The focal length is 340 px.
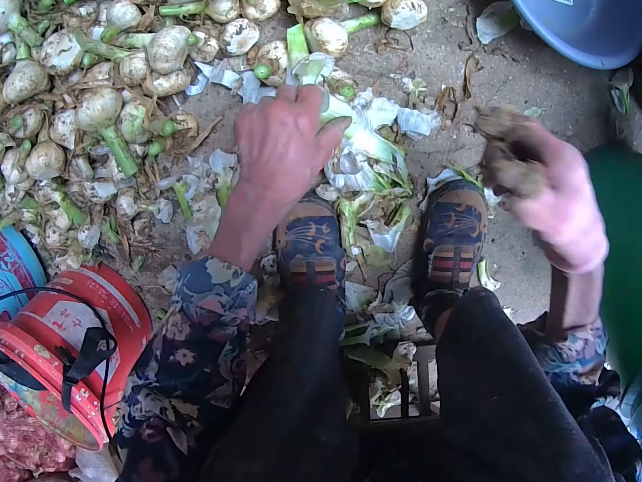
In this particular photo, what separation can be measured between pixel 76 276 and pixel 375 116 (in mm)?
507

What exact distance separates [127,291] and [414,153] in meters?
0.500

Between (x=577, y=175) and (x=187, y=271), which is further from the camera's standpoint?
(x=187, y=271)

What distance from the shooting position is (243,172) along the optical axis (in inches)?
10.67

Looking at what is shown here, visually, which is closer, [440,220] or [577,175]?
[577,175]

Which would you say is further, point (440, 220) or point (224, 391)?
point (440, 220)

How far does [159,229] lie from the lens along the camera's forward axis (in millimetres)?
465

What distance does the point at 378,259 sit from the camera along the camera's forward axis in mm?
472

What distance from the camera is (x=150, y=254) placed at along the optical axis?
48.5 cm

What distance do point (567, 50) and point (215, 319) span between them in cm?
43.5

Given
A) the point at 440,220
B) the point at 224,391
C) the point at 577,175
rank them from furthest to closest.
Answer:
the point at 440,220 → the point at 224,391 → the point at 577,175

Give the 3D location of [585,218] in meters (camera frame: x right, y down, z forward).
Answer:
(0.178, -0.019, 0.175)

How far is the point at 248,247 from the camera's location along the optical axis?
26.4 cm

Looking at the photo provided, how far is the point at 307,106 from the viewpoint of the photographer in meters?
0.252

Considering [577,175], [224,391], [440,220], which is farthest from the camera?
[440,220]

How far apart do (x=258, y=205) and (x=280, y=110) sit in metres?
0.077

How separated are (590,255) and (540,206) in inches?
2.57

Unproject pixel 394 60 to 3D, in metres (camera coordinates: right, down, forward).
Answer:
(0.081, -0.209, 0.340)

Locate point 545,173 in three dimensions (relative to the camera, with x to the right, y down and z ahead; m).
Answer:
(0.143, -0.046, 0.178)

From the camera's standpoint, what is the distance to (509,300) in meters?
0.502

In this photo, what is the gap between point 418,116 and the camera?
0.351 metres

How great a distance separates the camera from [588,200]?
0.175 m

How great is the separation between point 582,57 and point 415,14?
0.188 meters
